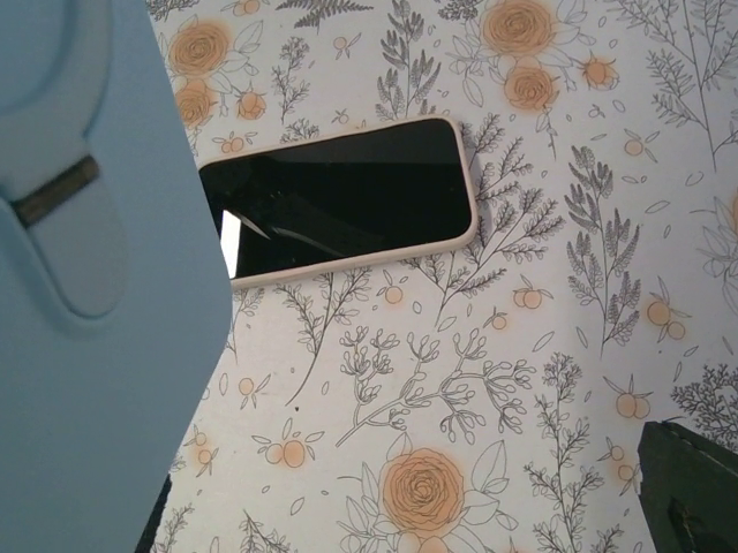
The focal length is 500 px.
Prompt: How far does pixel <471, 161> sit from pixel <203, 260>? I need it in inches. Tell me briefly.
Response: ~8.1 inches

Prompt: How far does pixel <546, 248> sit from pixel <456, 320>? I need it in inches. Tell me briefly.
Response: ~2.3 inches

Prompt: How far does pixel <362, 509> sit from pixel <698, 54>? I need it in inches. Tell me briefly.
Response: ~11.7 inches

Prompt: What distance separates pixel <203, 260> from the camera? I need it in inches. Tell me briefly.
Response: Close to 3.5 inches.

Prompt: what is distance of pixel <471, 161> to the camera
I need it in inches. Tell me briefly.
Response: 10.5 inches, roughly.

